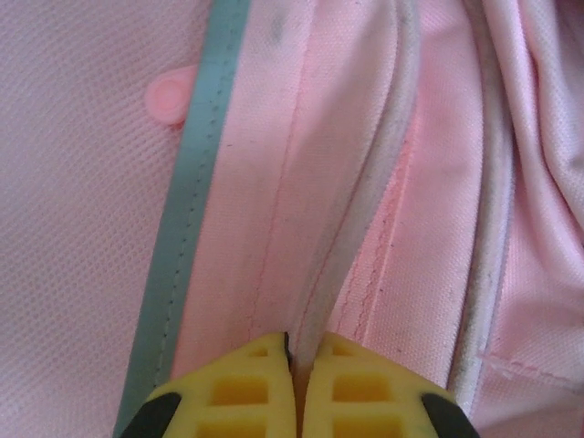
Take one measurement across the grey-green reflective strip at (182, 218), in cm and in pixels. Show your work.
Physical size: about 1.0 cm
Endpoints: (163, 214), (201, 222)
Apparent size = sqrt((201 - 163)^2 + (222 - 214)^2) = 39 px
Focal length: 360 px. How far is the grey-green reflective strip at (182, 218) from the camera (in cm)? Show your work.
Depth = focal length * physical size / apparent size = 360 * 1.0 / 39 = 9.2 cm
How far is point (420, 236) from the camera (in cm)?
10.1
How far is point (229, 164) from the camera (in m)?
0.094
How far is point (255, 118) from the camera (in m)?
0.094
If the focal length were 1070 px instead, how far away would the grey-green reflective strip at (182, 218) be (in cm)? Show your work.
Depth = focal length * physical size / apparent size = 1070 * 1.0 / 39 = 27.4 cm
